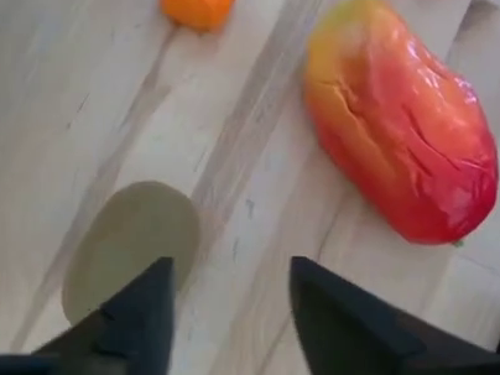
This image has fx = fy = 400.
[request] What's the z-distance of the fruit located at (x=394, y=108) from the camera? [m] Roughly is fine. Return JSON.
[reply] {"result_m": 0.16}
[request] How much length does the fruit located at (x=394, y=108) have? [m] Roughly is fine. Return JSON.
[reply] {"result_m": 0.11}
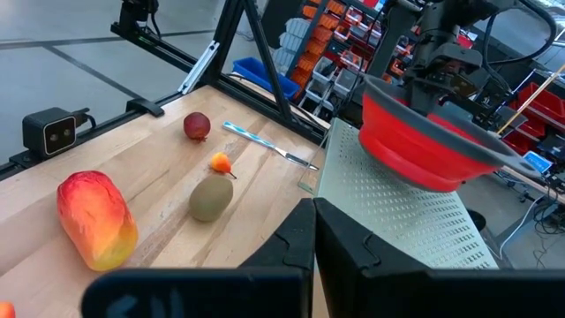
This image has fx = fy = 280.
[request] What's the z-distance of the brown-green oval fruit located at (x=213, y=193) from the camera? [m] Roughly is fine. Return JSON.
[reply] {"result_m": 0.37}
